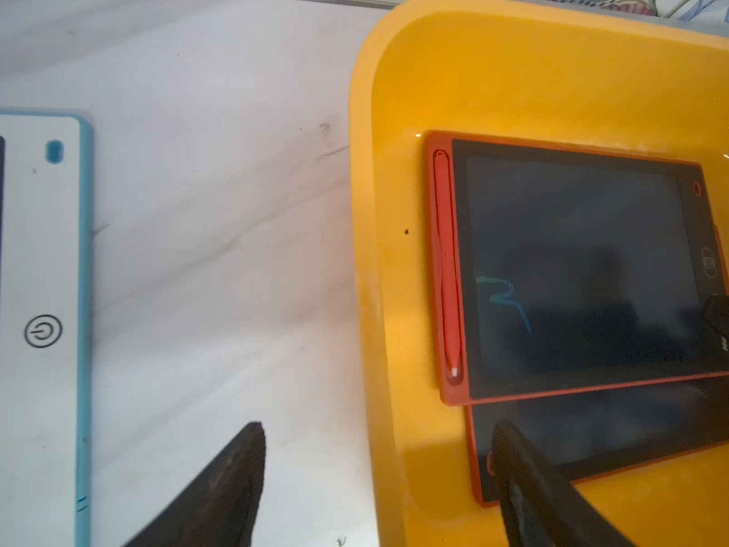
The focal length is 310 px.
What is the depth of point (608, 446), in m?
0.179
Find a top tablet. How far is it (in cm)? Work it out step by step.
Position in the image: (578, 270)
Edges: (564, 147), (590, 389)
Apparent span = √((590 - 564)² + (389 - 147)²) = 243 px
Actual span ≈ 14.0 cm
Depth = focal length · actual span / apparent span = 310 · 14.0 / 243 = 17.9 cm
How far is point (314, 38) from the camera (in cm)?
18.3
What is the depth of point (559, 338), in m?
0.178
